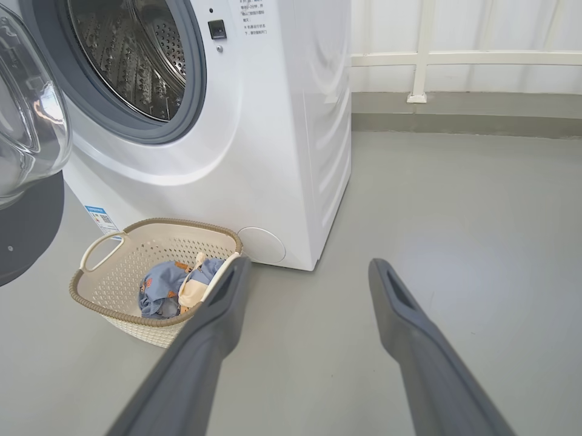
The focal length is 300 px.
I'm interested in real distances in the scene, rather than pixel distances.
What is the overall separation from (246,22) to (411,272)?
513 mm

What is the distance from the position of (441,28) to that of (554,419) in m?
1.113

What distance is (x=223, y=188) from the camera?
54.1cm

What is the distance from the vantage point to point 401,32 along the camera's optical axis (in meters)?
1.043

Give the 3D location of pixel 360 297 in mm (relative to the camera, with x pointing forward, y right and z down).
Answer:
(572, 133, 151)

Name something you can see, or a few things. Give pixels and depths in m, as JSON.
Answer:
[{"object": "pale wall", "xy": [519, 27], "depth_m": 0.900}, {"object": "white railing", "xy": [519, 59], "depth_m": 0.927}]

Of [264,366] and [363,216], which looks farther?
[363,216]

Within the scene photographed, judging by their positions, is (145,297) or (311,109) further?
(145,297)

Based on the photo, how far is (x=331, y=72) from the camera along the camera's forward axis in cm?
54.8

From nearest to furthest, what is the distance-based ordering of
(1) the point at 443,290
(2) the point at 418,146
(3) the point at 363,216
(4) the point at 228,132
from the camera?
(4) the point at 228,132, (1) the point at 443,290, (3) the point at 363,216, (2) the point at 418,146

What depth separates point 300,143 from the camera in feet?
1.482

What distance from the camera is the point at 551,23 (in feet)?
2.775

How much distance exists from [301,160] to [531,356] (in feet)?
1.523

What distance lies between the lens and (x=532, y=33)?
89.4 centimetres

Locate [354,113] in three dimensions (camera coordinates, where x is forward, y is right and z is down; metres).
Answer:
(1.129, 0.242, -0.393)

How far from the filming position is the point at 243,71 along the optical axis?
393 millimetres

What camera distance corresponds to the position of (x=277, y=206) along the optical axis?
1.724 ft

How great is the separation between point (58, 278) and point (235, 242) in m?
0.501
